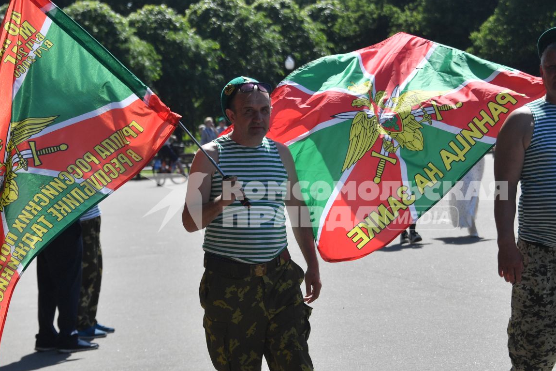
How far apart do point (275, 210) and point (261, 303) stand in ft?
1.43

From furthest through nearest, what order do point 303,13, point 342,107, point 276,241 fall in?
1. point 303,13
2. point 342,107
3. point 276,241

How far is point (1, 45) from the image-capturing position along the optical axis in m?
5.58

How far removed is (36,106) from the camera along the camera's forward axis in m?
5.45

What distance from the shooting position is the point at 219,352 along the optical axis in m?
4.85

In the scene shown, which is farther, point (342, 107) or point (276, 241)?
point (342, 107)

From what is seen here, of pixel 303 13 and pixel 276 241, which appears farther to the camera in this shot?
pixel 303 13

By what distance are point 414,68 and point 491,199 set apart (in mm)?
12753

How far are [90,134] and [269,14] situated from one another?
56624mm

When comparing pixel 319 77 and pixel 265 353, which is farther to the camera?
pixel 319 77

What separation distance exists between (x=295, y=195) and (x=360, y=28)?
63649 mm

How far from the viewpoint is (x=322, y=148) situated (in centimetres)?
572

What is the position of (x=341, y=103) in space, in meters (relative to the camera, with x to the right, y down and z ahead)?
(0.34, -0.44, 5.78)

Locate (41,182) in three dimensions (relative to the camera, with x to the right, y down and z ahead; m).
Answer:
(-1.16, -0.01, 5.32)

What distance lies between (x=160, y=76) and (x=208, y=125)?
2270 centimetres

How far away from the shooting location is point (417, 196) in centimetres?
549

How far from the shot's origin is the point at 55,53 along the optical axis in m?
5.52

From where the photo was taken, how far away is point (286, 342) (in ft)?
15.8

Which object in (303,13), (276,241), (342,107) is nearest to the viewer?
(276,241)

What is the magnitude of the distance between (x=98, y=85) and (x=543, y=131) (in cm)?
223

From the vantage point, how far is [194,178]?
4.90 metres

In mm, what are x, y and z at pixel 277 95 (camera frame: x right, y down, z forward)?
(-3, -493, 5906)

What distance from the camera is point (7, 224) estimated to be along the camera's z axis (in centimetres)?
524
